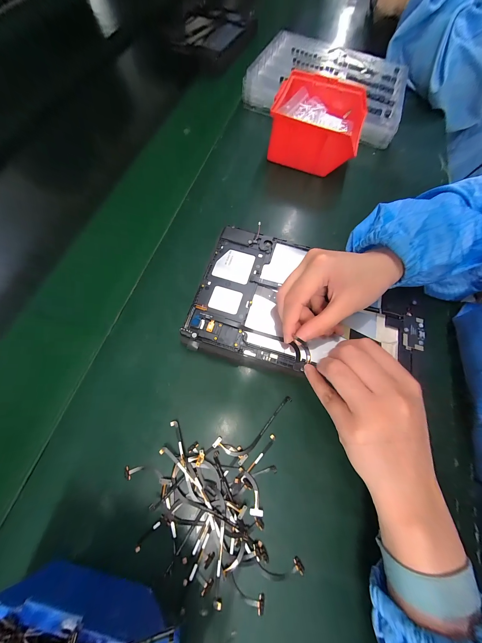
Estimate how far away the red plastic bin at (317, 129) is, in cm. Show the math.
Edges: (329, 76), (303, 172)
Physical span ≈ 15.8 cm
Span in the image = √((329 - 303)² + (172 - 76)²) = 99 px
Focal length ≈ 210 px
Depth = focal length · physical span / span in the image = 210 · 15.8 / 99 = 33.5 cm
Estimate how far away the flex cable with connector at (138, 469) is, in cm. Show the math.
Edges: (124, 473), (162, 474)
Physical span ≈ 3.5 cm
Span in the image = √((162 - 124)² + (474 - 473)²) = 38 px
Depth = focal length · physical span / span in the image = 210 · 3.5 / 38 = 19.3 cm
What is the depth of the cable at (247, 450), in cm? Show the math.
Edges: (212, 447), (291, 399)
Physical span ≈ 9.2 cm
Span in the image = √((291 - 212)² + (447 - 399)²) = 92 px
Depth = focal length · physical span / span in the image = 210 · 9.2 / 92 = 21.0 cm
